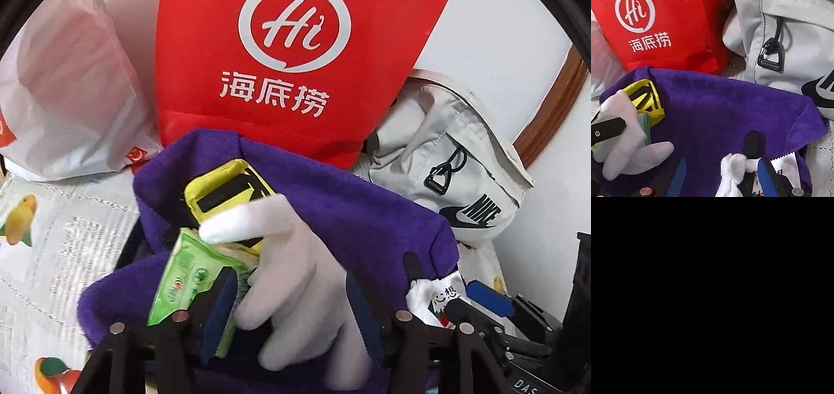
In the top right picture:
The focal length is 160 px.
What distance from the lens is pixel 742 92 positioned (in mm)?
222

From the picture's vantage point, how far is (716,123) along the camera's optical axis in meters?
0.22

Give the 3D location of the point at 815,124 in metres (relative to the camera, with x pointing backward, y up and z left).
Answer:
(-0.155, -0.026, -0.115)

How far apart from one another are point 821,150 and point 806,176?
0.221ft

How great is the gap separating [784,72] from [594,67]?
375mm

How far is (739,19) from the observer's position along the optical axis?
192 millimetres

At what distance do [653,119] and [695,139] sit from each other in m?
0.07

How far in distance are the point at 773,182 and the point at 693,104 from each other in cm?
19.0

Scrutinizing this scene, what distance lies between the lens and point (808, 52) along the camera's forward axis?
0.485 ft

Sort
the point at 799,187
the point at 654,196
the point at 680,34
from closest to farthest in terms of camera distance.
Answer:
the point at 654,196
the point at 799,187
the point at 680,34

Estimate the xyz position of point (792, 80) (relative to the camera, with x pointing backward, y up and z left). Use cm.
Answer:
(-18.0, 2.3, -9.6)

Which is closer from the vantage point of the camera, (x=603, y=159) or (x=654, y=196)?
(x=654, y=196)

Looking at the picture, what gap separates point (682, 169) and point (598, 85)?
0.34 m

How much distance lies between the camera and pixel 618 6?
210 millimetres

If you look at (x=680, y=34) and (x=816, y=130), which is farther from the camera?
(x=680, y=34)

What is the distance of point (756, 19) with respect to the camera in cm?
18.0

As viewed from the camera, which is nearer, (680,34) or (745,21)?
(745,21)

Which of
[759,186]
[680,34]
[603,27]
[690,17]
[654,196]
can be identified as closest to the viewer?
[654,196]

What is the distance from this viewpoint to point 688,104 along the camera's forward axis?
0.25 metres

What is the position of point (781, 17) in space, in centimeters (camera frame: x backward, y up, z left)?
(-15.2, 9.1, -7.3)

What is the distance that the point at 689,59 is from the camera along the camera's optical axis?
26.4cm

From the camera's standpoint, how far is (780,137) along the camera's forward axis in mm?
182

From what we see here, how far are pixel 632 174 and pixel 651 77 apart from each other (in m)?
0.18
